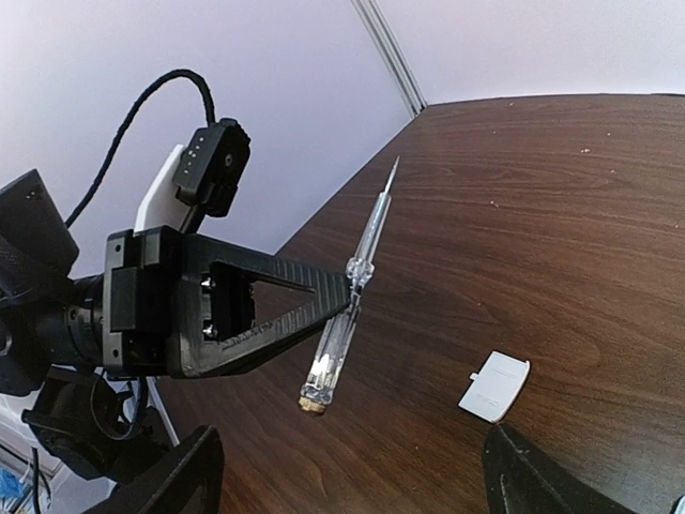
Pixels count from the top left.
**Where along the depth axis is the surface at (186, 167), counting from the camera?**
I'd say 180mm.

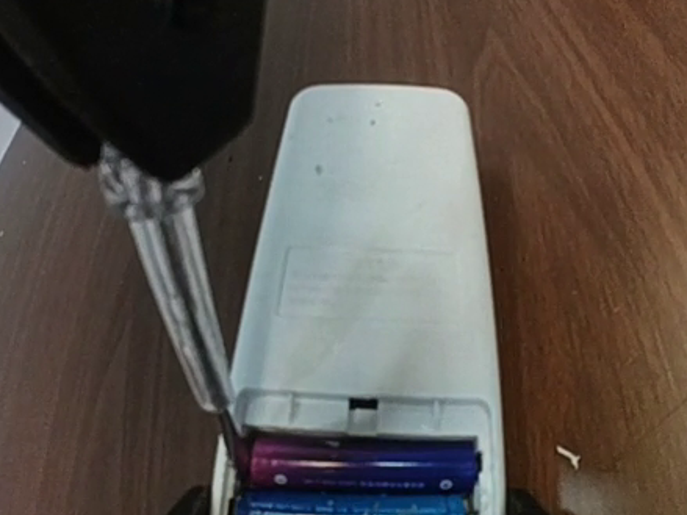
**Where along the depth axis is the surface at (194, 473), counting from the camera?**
I'd say 167mm.

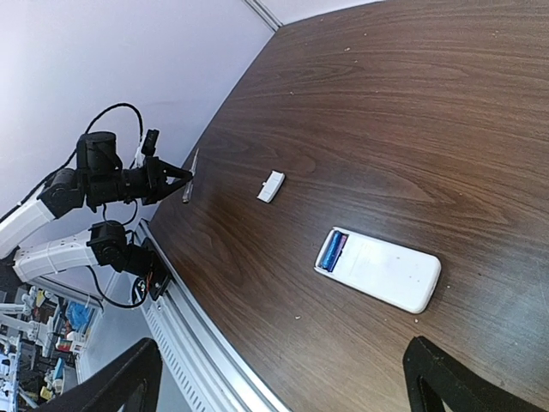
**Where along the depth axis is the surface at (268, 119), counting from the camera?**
I'd say 548mm.

